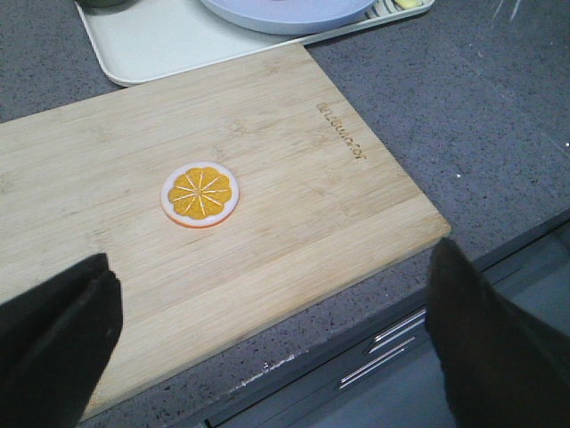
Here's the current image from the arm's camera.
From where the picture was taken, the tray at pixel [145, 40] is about 44.3 centimeters away.
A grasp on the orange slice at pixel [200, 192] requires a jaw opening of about 5.6 centimeters.
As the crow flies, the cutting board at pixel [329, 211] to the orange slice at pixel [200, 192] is 9.7 centimeters.
